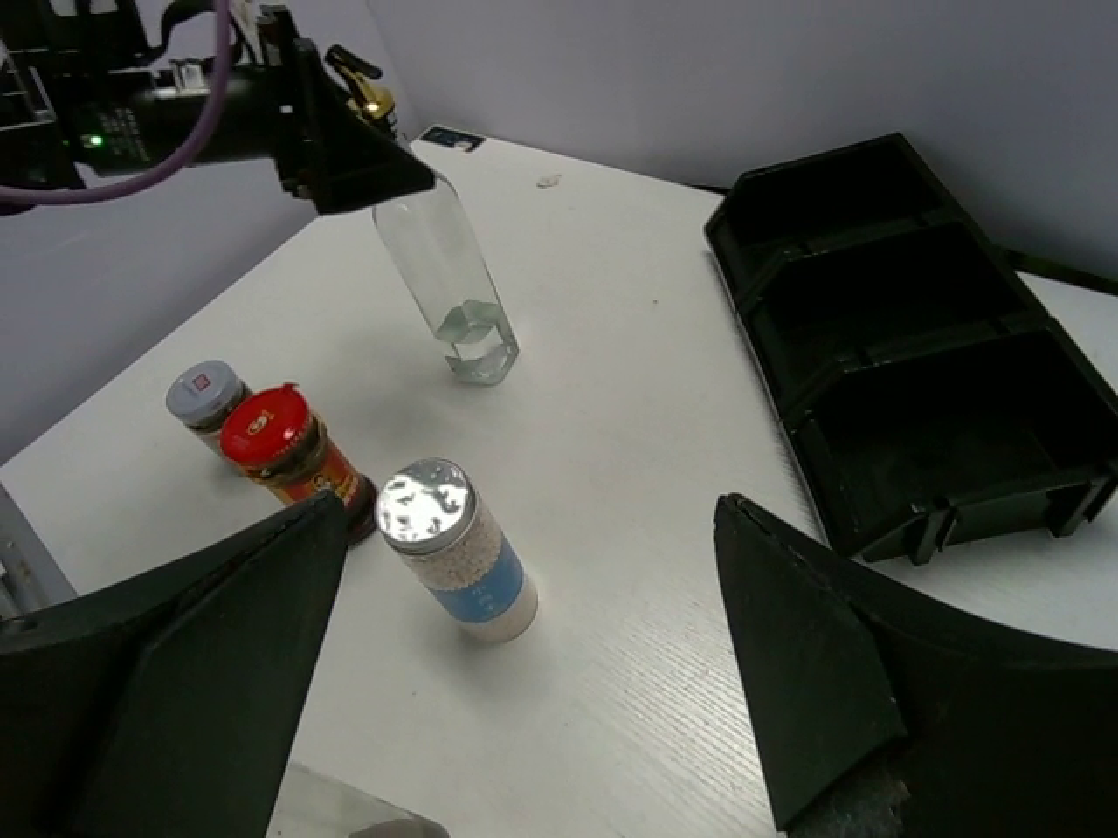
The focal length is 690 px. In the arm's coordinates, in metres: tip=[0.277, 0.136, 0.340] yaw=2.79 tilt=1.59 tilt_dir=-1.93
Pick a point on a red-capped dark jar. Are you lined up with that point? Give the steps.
Red-capped dark jar: at (273, 435)
Where the gripper would land if lowered vertically: (675, 814)
Offset right in the picture ≈ -0.240 m
Offset up in the picture ≈ 0.213 m
Picture right, in the arm's axes = (cos(yaw), sin(yaw)) = (cos(2.79), sin(2.79)) = (-0.939, 0.344)
Picture up, in the arm's axes = (-sin(yaw), cos(yaw)) = (-0.344, -0.939)
Move = offset right × picture right + offset up × picture up = -0.240 × (-0.939, 0.344) + 0.213 × (-0.344, -0.939) = (0.152, -0.283) m
Goal = tip + move = (0.277, 0.136) + (0.152, -0.283) = (0.429, -0.147) m
Length of the move = √(0.152² + (-0.283)²) = 0.321 m
Lined up (within 0.02 m)? 0.321 ≥ 0.02, so no
